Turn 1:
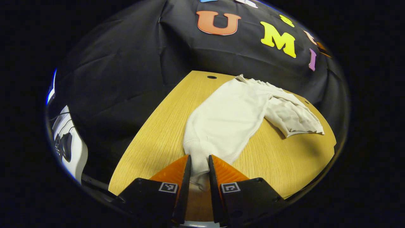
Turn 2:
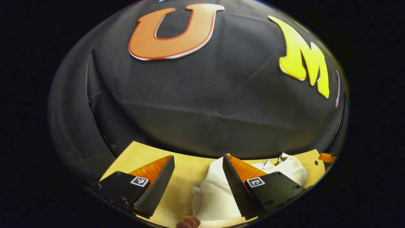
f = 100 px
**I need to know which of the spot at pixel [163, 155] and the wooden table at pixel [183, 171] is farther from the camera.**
the spot at pixel [163, 155]

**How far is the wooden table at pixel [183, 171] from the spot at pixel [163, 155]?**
approx. 0.092 m

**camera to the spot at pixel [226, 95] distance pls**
approx. 0.230 m

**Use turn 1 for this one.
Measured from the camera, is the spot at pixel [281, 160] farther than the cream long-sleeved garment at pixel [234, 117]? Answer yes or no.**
no

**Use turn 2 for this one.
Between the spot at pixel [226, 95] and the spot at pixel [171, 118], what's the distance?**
approx. 0.163 m

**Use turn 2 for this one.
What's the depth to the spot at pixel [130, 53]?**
approx. 0.192 m

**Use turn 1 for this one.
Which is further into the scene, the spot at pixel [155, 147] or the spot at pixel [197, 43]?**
the spot at pixel [197, 43]

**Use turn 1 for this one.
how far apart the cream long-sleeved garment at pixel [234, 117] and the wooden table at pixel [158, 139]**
approx. 0.167 m

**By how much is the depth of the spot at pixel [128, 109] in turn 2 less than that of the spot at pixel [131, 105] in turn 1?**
0.245 m

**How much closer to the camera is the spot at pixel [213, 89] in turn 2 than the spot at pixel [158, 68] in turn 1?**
0.335 m

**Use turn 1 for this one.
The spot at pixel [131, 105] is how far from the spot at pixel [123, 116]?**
approx. 0.095 m

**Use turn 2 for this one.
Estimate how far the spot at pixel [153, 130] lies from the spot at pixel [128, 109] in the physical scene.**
approx. 0.122 m

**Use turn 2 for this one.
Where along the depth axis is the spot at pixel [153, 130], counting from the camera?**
approx. 0.307 m

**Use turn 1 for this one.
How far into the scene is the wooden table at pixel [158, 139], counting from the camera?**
approx. 0.162 m

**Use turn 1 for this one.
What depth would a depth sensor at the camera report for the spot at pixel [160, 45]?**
approx. 0.472 m

